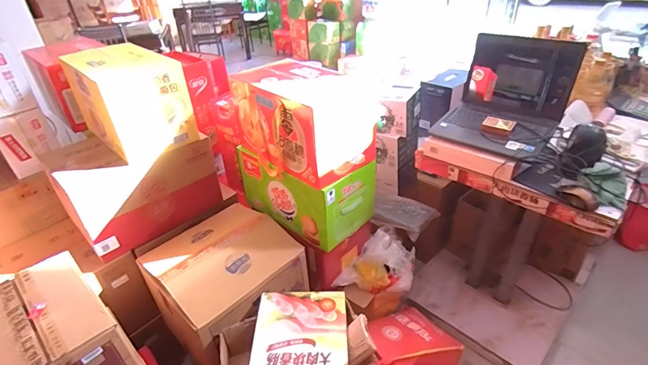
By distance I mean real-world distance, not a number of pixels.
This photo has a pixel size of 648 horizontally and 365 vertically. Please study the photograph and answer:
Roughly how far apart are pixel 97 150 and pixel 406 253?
1.14m

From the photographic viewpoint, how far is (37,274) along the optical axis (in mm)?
864

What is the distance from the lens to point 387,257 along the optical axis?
4.304ft

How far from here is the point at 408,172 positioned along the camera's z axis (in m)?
1.69

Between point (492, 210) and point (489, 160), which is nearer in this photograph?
point (489, 160)

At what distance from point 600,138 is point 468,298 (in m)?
0.92

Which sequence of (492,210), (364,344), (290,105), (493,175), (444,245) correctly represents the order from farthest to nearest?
(444,245) > (492,210) > (493,175) > (290,105) > (364,344)

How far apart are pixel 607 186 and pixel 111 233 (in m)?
1.44

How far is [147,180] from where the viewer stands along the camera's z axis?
1.17m

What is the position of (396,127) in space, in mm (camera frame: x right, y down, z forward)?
(286, -214, 1449)

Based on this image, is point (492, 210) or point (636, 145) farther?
point (492, 210)

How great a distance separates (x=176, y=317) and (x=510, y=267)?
4.329 ft

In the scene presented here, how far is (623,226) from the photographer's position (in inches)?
78.19

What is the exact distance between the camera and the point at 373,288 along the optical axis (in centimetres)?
132.4

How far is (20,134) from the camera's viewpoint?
1.26 m

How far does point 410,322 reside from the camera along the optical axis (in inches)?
52.37

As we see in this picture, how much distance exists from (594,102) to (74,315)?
177.0 centimetres

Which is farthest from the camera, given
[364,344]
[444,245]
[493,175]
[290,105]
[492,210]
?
[444,245]

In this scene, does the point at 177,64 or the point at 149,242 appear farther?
the point at 149,242

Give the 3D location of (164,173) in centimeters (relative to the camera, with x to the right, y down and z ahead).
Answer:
(-51.2, -2.8, 118.6)

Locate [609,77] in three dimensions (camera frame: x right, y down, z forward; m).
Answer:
(1.060, -0.392, 1.374)

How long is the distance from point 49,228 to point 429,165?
1395 mm

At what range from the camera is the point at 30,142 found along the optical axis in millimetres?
1312
